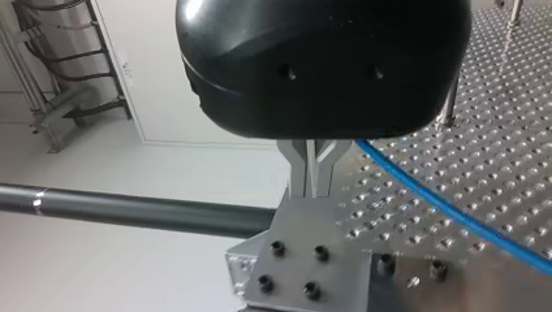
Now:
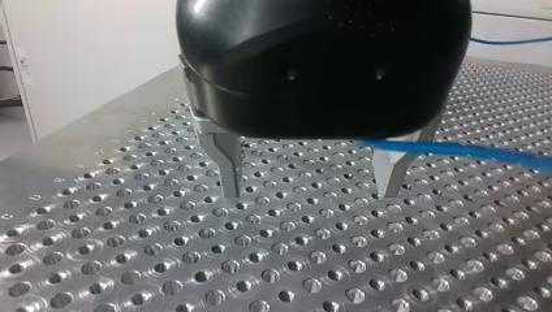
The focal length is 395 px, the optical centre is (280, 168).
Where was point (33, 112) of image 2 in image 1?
[138, 112]
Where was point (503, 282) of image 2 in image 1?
out of view
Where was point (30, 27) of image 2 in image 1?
[128, 35]
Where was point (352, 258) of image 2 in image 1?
out of view
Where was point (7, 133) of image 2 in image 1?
[115, 132]
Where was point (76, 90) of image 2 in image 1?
[174, 85]
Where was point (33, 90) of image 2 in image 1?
[136, 91]
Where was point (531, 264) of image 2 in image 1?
out of view
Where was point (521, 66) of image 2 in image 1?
out of view
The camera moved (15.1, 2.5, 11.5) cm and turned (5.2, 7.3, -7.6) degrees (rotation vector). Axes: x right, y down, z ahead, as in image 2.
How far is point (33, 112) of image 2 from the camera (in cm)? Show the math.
Match in image 1: (138, 112)
Lens distortion: small
Without the rotation = (138, 112) rotated by (-5.2, -7.3, 7.6) degrees = (87, 124)
Shift in x = 87 - 33 = 54 px
Pixels from centre = 87 - 280 = -193 px
Depth = (focal length * move right - pixels from centre * move ahead) / shift = (395 * 15.1 - (-193) * 11.5) / 54 = (5964.5 - (-2219.5)) / 54 = 8184 / 54 = 151.6 cm
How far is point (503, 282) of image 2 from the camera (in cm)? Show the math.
Match in image 1: out of view, so can't triangulate
Depth by eye ~ 19.9 cm
